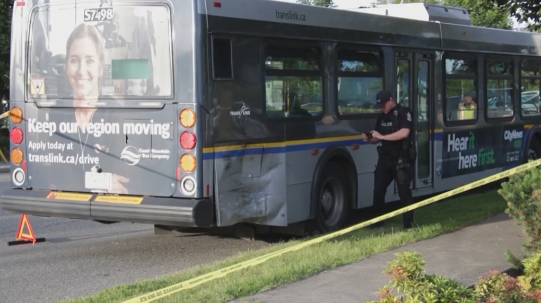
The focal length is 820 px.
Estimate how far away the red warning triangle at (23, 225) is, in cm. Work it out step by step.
Endpoints: (25, 213), (25, 240)
Real size ≈ 33.5 cm
Size in the image = 240 − 213 = 27 px
Distance from the camera = focal length × real size ÷ size in the image = 820 × 33.5 ÷ 27 = 1017.4 cm
